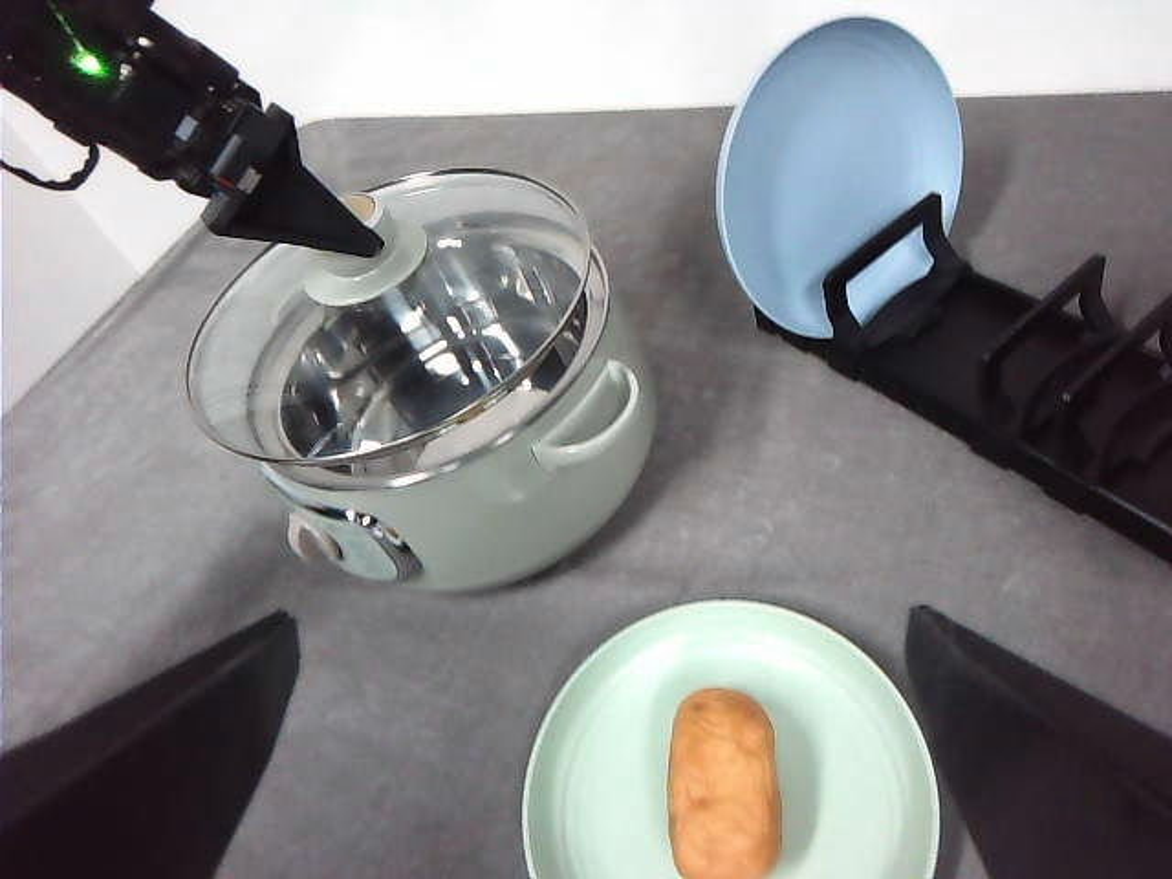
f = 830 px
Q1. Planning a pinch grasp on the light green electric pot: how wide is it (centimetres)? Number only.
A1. 22.7

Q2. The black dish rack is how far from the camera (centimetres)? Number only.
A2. 49.8

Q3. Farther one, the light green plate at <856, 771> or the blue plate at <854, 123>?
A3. blue plate

